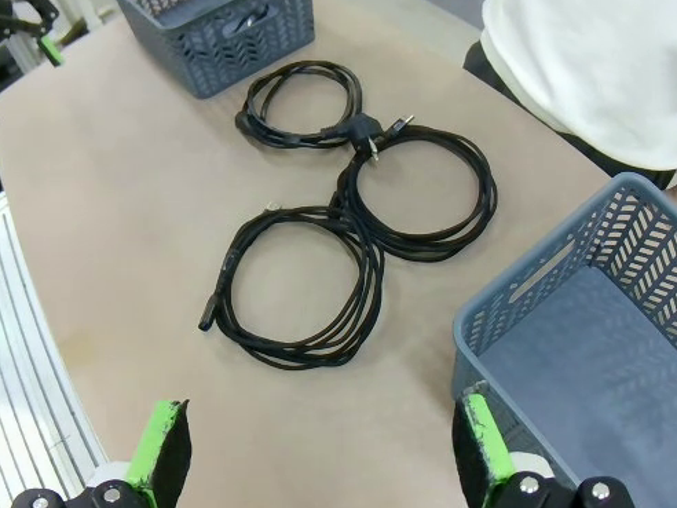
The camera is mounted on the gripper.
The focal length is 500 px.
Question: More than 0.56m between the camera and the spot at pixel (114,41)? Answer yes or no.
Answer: yes

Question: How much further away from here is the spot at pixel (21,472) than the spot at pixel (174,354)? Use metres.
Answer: 0.074m

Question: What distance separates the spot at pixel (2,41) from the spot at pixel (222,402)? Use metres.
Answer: 0.417m

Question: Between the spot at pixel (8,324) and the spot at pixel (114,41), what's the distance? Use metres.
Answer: 0.510m

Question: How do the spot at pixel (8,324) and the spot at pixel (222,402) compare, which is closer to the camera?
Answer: the spot at pixel (222,402)

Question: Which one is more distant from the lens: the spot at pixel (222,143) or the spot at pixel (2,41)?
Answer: the spot at pixel (222,143)

